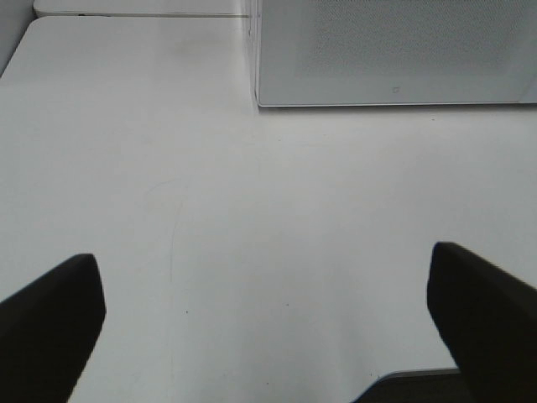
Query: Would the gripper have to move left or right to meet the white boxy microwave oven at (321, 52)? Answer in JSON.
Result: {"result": "right"}
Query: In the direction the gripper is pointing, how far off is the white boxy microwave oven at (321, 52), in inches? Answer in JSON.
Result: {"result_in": 15.2}
